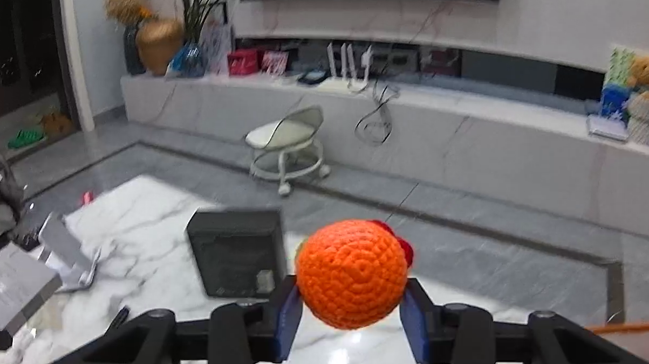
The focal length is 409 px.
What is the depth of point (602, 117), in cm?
130.1
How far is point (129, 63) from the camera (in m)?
2.39
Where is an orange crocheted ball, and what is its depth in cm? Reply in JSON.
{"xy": [353, 274], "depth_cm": 11.8}
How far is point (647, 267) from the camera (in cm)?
103.1
